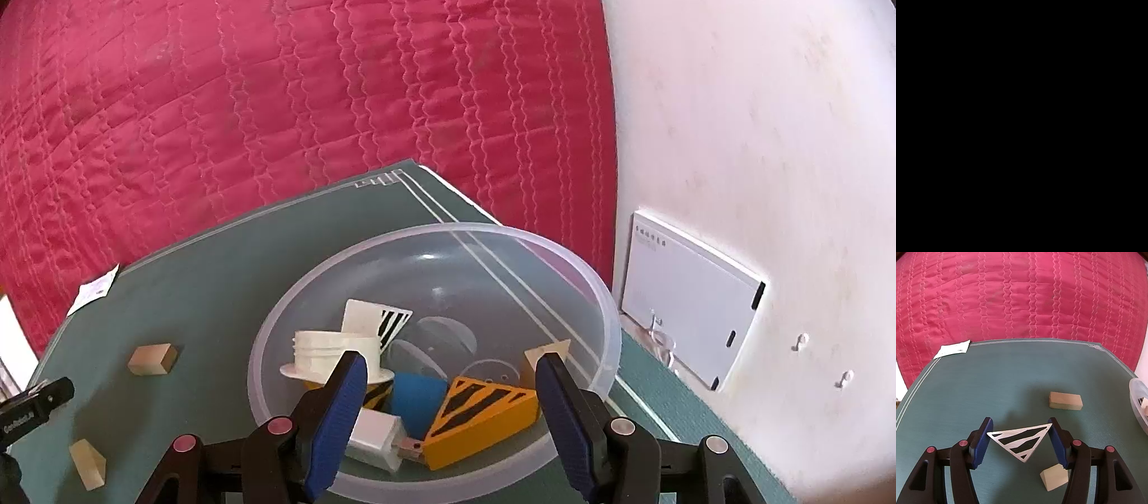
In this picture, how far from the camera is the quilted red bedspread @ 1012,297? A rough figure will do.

From the lens, the quilted red bedspread @ 1012,297 is about 0.40 m away.

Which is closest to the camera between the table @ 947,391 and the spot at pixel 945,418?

In this photo, of the table @ 947,391 and the spot at pixel 945,418, the one closer to the camera is the spot at pixel 945,418.

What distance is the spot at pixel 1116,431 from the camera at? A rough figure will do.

Relative to the camera, the spot at pixel 1116,431 sits at a depth of 0.15 m.

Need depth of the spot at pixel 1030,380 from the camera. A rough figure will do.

The spot at pixel 1030,380 has a depth from the camera of 0.26 m.

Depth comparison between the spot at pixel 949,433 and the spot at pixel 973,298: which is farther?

Depth comparison of the spot at pixel 949,433 and the spot at pixel 973,298: the farther is the spot at pixel 973,298.

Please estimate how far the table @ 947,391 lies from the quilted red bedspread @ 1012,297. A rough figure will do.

The distance of the table @ 947,391 from the quilted red bedspread @ 1012,297 is about 0.42 m.

